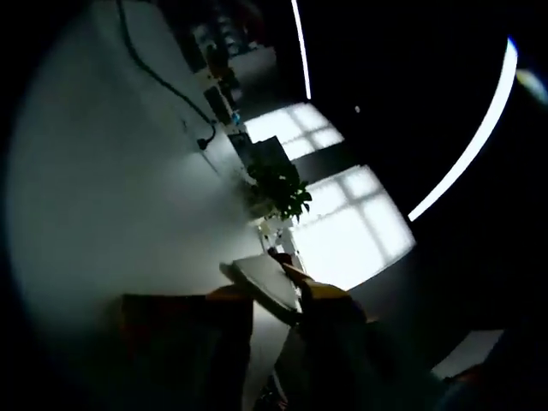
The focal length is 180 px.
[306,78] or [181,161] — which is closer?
[181,161]

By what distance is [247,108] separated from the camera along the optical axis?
4.091 meters

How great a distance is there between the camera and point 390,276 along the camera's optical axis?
2054 mm

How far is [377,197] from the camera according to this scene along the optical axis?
261.1cm

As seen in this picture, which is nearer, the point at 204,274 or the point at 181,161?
the point at 204,274

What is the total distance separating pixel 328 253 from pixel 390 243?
979mm

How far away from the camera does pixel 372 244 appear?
232.3 cm

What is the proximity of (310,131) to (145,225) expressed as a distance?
371.3 cm

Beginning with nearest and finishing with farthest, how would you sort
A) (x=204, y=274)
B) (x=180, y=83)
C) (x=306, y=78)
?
(x=204, y=274) → (x=180, y=83) → (x=306, y=78)

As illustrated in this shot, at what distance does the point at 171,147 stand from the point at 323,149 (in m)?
3.162

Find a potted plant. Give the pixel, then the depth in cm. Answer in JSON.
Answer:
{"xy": [278, 184], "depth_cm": 106.0}

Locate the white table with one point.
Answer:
[103, 197]

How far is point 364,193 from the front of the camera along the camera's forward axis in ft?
8.811

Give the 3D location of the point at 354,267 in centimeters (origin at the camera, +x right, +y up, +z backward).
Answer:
(105.1, -91.3, -222.8)

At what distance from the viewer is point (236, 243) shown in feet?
1.520

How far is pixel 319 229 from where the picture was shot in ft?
8.407

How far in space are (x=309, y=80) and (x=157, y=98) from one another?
401.3cm

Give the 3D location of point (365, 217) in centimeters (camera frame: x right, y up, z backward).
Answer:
(130.7, -24.1, -251.3)

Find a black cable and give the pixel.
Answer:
(163, 81)

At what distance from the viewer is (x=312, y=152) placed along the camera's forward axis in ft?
10.330
